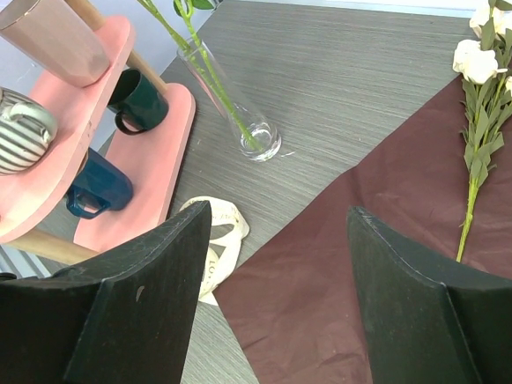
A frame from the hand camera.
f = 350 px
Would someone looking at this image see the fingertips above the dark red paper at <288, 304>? yes
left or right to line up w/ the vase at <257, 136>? left
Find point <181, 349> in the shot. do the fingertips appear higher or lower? higher
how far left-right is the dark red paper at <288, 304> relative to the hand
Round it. 0.01 m to the right
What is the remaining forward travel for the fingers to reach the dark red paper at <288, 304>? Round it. 0.06 m
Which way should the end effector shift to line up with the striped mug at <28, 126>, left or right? left
